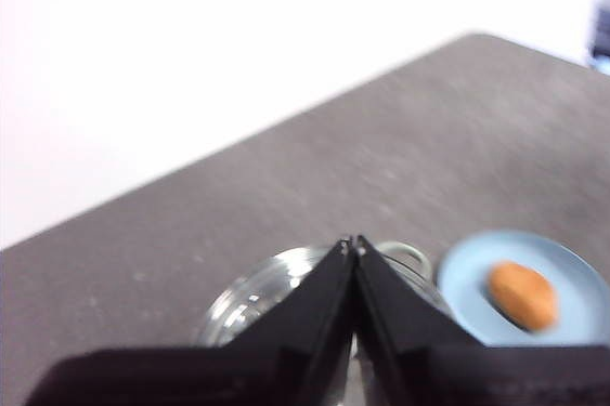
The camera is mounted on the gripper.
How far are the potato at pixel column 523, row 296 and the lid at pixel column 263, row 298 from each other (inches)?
11.4 inches.

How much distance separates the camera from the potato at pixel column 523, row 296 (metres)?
0.555 metres.

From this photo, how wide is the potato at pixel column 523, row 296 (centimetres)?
6.3 centimetres.

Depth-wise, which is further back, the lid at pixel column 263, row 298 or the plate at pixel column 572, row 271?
The plate.

